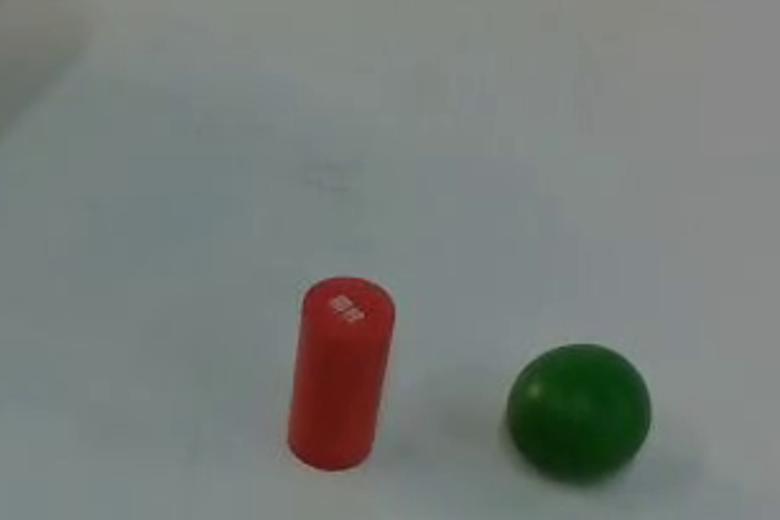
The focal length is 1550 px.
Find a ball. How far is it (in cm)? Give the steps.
Pixel: (582, 404)
Endpoints: (508, 412), (651, 412)
Span in pixels = 651 - 508 = 143 px
Real span ≈ 4.3 cm
Depth = focal length * real span / span in pixels = 1550 * 4.3 / 143 = 46.6 cm
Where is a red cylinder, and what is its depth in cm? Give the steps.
Pixel: (350, 314)
Endpoints: (297, 369), (383, 379)
Span in pixels = sqrt((383 - 297)^2 + (379 - 369)^2) = 87 px
Real span ≈ 2.7 cm
Depth = focal length * real span / span in pixels = 1550 * 2.7 / 87 = 48.1 cm
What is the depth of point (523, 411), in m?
0.496
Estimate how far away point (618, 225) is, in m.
0.594
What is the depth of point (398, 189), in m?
0.607
